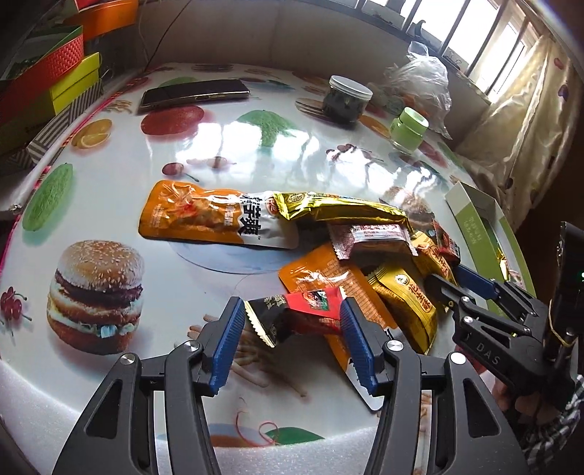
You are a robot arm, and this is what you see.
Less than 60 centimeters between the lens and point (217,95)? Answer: Yes
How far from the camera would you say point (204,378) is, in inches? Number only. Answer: 2.5
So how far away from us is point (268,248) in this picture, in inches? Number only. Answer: 6.3
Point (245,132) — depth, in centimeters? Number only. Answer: 22.7
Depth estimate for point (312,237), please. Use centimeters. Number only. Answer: 17.4
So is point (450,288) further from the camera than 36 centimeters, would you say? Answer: No
